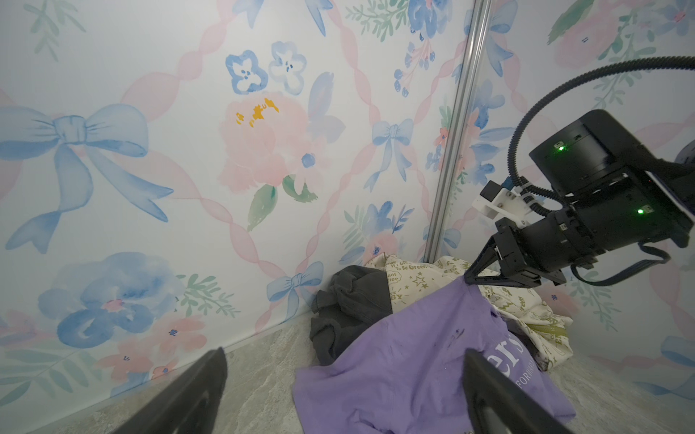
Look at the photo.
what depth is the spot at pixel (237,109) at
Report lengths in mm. The spot at pixel (237,109) sits about 388 millimeters away.
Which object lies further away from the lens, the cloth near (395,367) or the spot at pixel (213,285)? The more distant is the spot at pixel (213,285).
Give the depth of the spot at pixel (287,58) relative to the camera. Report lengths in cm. Around 41.1 centimeters.
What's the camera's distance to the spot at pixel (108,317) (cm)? Maybe 36.3 centimeters.
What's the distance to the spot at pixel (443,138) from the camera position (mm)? Roughly 725 millimeters.
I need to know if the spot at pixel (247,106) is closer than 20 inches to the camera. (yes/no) yes
